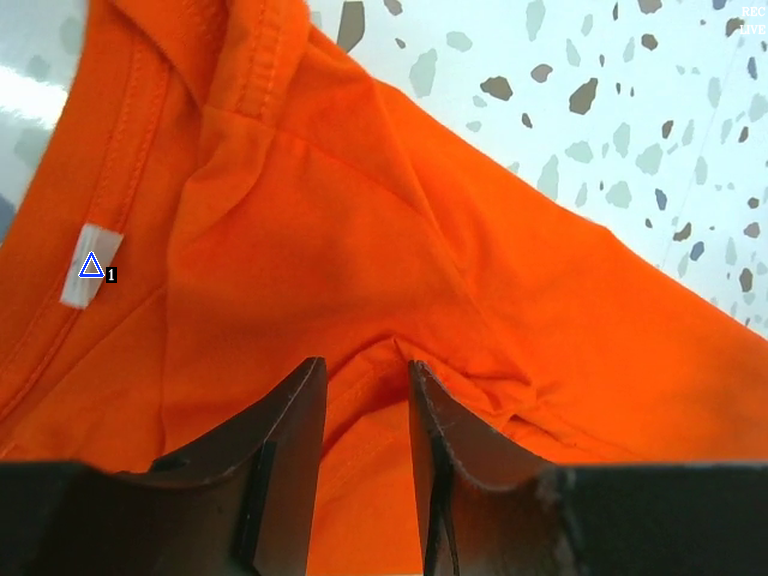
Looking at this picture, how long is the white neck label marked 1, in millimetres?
28 mm.
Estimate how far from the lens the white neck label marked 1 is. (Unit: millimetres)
160 mm.
